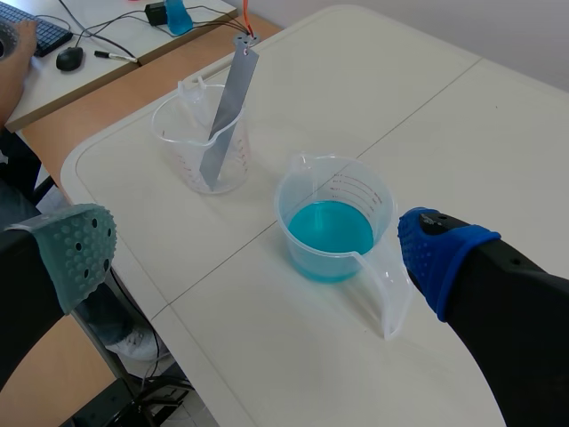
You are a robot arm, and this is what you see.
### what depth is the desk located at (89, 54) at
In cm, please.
Estimated at 95.2 centimeters.

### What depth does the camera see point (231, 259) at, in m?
0.347 meters or so.

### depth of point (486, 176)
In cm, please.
38.3 centimeters, roughly.

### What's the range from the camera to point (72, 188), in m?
That's 0.414 meters.

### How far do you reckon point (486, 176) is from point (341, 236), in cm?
About 19.0 centimeters.

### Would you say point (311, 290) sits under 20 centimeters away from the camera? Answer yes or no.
No.

